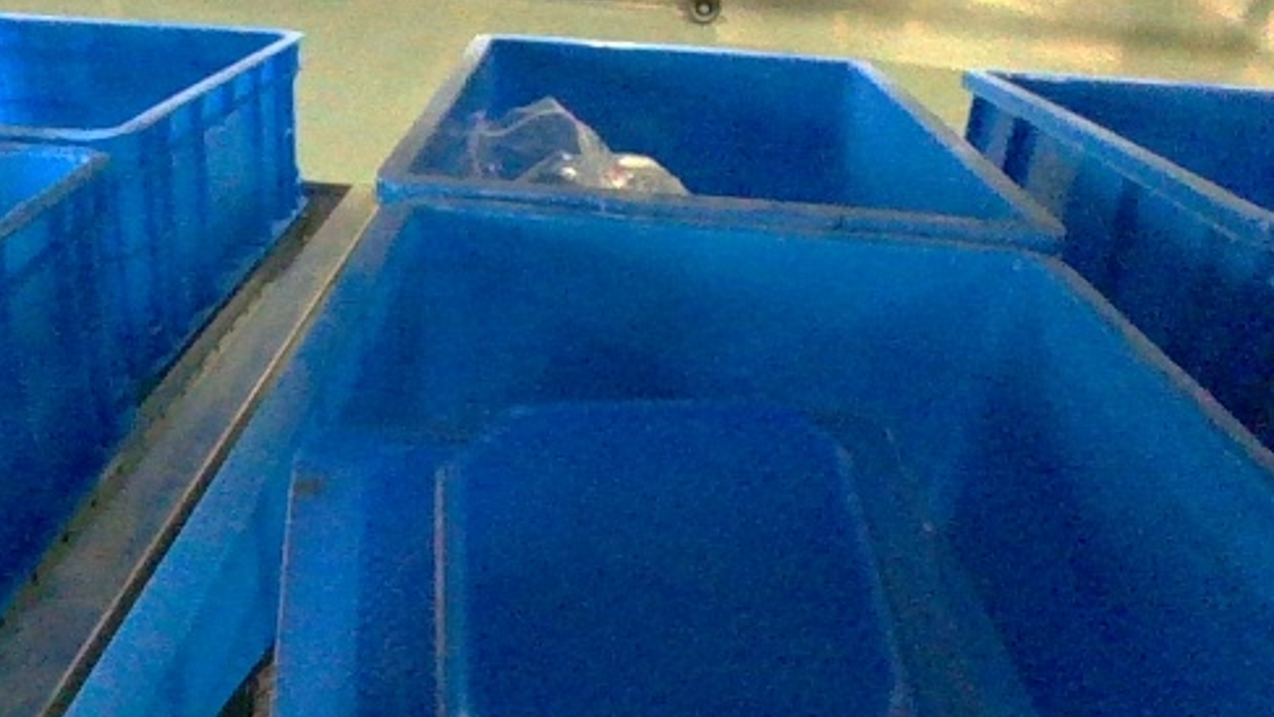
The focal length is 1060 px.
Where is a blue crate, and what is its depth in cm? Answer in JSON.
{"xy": [895, 168], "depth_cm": 75.9}
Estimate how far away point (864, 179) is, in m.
0.83
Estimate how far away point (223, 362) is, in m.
0.70
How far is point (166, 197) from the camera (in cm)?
68.2
